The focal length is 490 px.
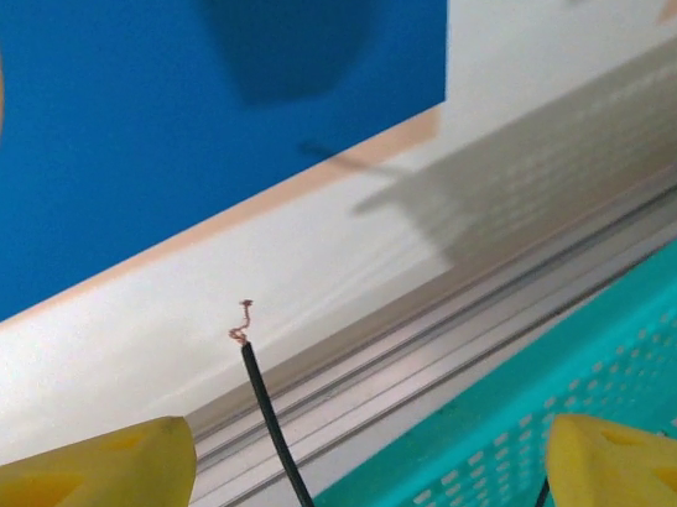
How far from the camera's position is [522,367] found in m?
0.151

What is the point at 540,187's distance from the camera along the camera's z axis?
0.895 ft

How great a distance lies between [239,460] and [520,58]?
0.236m

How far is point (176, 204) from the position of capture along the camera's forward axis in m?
0.160

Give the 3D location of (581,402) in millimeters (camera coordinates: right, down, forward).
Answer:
(90, 56, 175)

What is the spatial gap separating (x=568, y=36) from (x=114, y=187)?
176 mm

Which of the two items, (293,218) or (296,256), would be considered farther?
(296,256)

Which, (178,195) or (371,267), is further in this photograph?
(371,267)

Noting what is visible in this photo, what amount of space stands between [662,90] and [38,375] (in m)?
0.330

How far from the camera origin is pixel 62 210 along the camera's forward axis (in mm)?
142

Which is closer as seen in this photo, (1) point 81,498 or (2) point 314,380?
(1) point 81,498

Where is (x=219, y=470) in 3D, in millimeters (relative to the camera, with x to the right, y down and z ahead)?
(-63, 115, 259)

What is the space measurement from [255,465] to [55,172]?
0.600ft

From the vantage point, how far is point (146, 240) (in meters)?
0.165

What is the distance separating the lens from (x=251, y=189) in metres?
0.170

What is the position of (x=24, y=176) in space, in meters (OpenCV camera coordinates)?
(-0.081, -0.020, 0.129)

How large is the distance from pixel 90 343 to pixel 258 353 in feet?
0.294

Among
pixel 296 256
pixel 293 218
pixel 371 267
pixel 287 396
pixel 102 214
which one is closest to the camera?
pixel 102 214

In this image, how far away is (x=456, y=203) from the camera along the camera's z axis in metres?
0.243

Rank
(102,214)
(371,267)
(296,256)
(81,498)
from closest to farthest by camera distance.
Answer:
(81,498) → (102,214) → (296,256) → (371,267)

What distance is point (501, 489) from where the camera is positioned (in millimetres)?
191

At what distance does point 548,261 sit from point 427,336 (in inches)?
3.99

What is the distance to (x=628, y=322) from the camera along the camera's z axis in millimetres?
153
